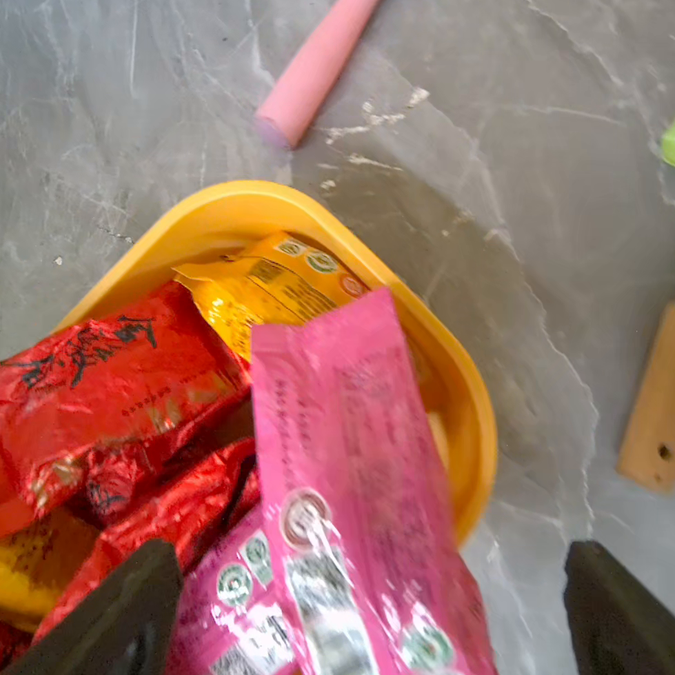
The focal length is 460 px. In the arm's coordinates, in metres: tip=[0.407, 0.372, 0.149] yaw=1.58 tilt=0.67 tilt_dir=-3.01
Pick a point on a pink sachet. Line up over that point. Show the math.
Pink sachet: pixel (382, 598)
Going straight down, the gripper lands at: (373, 521)
Error right in the picture ≈ 0.002 m
Error up in the picture ≈ -0.017 m
Picture right, in the arm's axes = (cos(yaw), sin(yaw)) = (cos(1.58), sin(1.58)) = (-0.009, 1.000)
Picture up, in the arm's axes = (-sin(yaw), cos(yaw)) = (-1.000, -0.009)
Move = error right × picture right + error up × picture up = 0.002 × (-0.009, 1.000) + (-0.017) × (-1.000, -0.009) = (0.017, 0.002) m
New position = tip + move = (0.407, 0.372) + (0.017, 0.002) = (0.424, 0.374) m
Distance to move = √(0.017² + 0.002²) = 0.017 m
Lined up before the move (within 0.02 m)? 0.017 < 0.02, so yes
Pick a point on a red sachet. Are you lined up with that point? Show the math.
Red sachet: pixel (74, 420)
Going straight down, the gripper lands at: (373, 521)
Error right in the picture ≈ -0.108 m
Error up in the picture ≈ 0.024 m
Picture right, in the arm's axes = (cos(yaw), sin(yaw)) = (cos(1.58), sin(1.58)) = (-0.009, 1.000)
Picture up, in the arm's axes = (-sin(yaw), cos(yaw)) = (-1.000, -0.009)
Move = error right × picture right + error up × picture up = -0.108 × (-0.009, 1.000) + 0.024 × (-1.000, -0.009) = (-0.023, -0.108) m
New position = tip + move = (0.407, 0.372) + (-0.023, -0.108) = (0.384, 0.264) m
Distance to move = √((-0.023)² + (-0.108)²) = 0.110 m
Lined up (within 0.02 m)? 0.110 ≥ 0.02, so no
